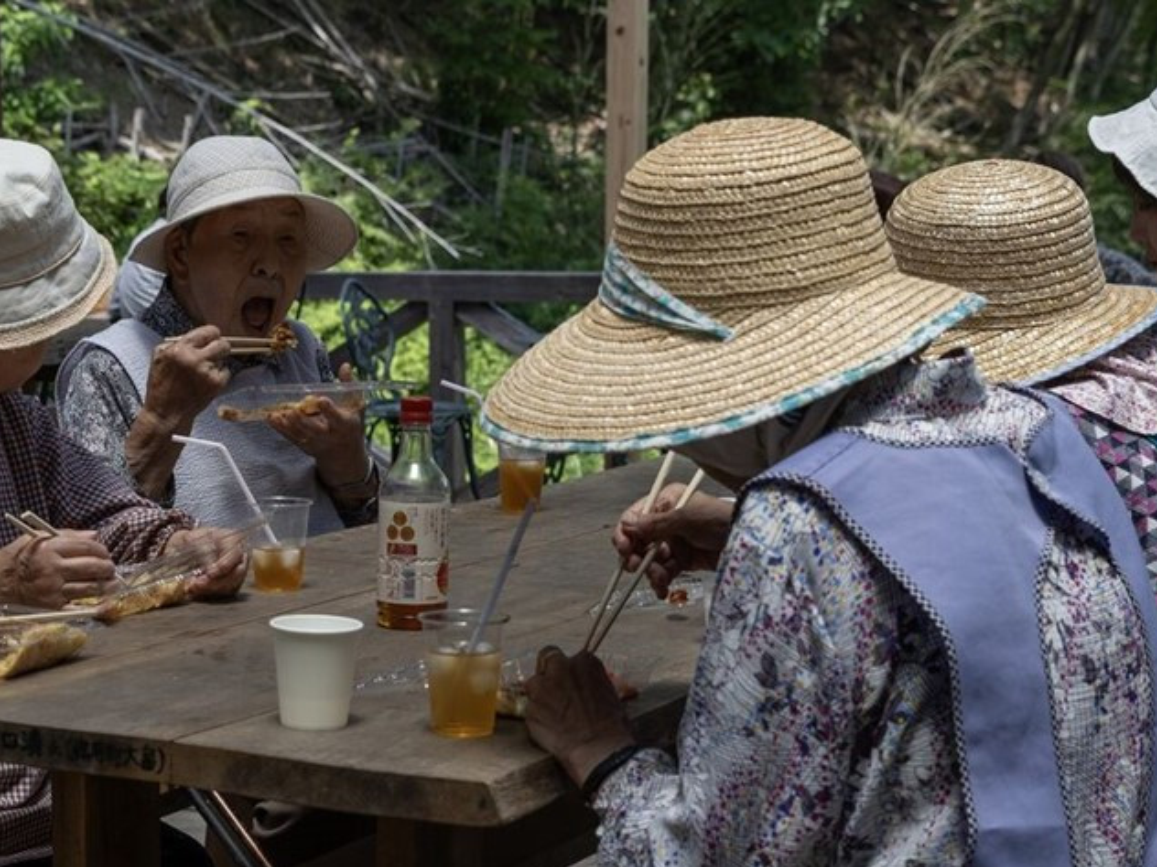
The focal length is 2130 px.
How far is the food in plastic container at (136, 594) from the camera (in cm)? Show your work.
Opposite edges: (77, 607), (194, 575)
Real size ~ 15.7 cm
Size in pixels = sqrt((194 - 77)**2 + (607 - 575)**2) = 121 px
Depth = focal length * real size / size in pixels = 2130 * 15.7 / 121 = 276.4 cm
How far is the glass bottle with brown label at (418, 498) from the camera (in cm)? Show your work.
Opposite edges: (416, 395), (412, 630)
Real size ~ 30.2 cm
Size in pixels = sqrt((416 - 412)**2 + (630 - 395)**2) = 235 px
Depth = focal length * real size / size in pixels = 2130 * 30.2 / 235 = 273.7 cm
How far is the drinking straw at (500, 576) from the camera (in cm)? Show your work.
Opposite edges: (536, 497), (470, 652)
Real size ~ 17.0 cm
Size in pixels = sqrt((536 - 470)**2 + (652 - 497)**2) = 168 px
Depth = focal length * real size / size in pixels = 2130 * 17.0 / 168 = 215.5 cm
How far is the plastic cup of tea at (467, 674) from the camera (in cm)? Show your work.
Opposite edges: (462, 608), (464, 740)
Real size ~ 13.3 cm
Size in pixels = sqrt((464 - 462)**2 + (740 - 608)**2) = 132 px
Depth = focal length * real size / size in pixels = 2130 * 13.3 / 132 = 214.6 cm
